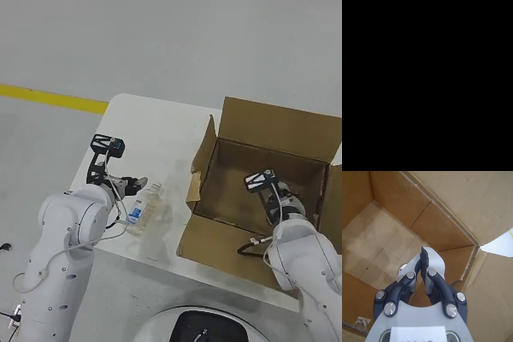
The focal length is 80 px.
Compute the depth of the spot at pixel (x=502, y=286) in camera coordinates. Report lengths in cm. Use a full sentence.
The distance between the lens and the spot at pixel (x=502, y=286) is 13.7cm.
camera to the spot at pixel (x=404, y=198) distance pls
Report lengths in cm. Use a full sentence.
Relative to the camera, the spot at pixel (x=404, y=198) sits at a depth of 17.3cm.
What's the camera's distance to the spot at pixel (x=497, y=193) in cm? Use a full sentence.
From where the picture was taken, the spot at pixel (x=497, y=193) is about 12.4cm away.
